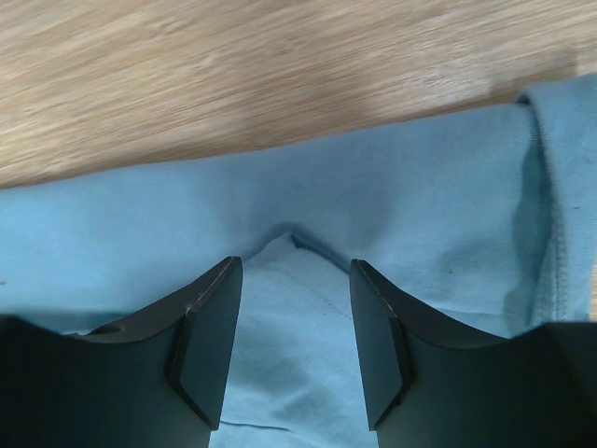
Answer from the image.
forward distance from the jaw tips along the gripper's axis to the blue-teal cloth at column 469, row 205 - 10 mm
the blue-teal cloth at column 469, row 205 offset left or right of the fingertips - right: 66 mm
